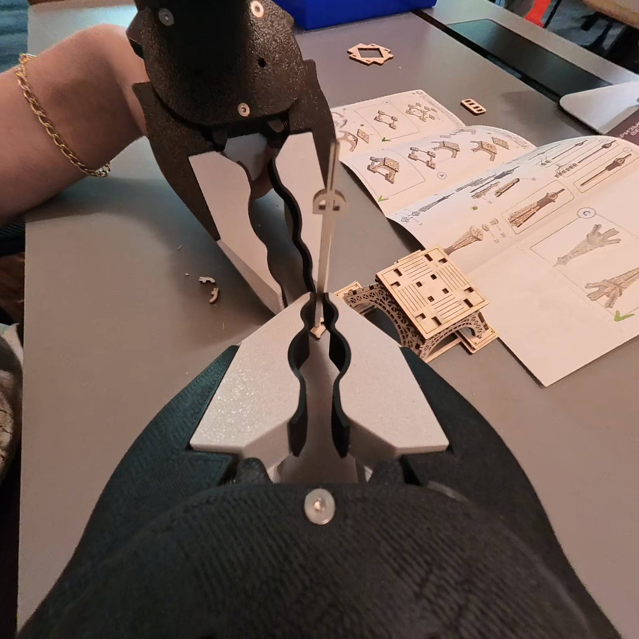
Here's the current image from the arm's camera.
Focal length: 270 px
Q: I'd like the distance from the camera to the grey tabletop at pixel [121, 345].
A: 170 mm
Q: Straight-line distance, the grey tabletop at pixel [121, 345] to the open instruction booklet at pixel [518, 214]?
A: 290 mm
Q: So how far away from us is the spot at pixel [121, 186] in this picture?
A: 237 mm
Q: What is the distance between the camera and the spot at pixel [170, 279]?
A: 194 mm
Q: Measure the spot at pixel [284, 345] to the spot at pixel [610, 356], straight line.
A: 223 mm
Q: Distance of the thin wooden spire at pixel [326, 242] from the lens?
A: 111 mm
Q: How far from the camera would you say the spot at pixel [7, 134] is?
A: 185 mm
Q: The spot at pixel [179, 154] from the thin wooden spire at pixel [326, 242], distance?
A: 88 mm
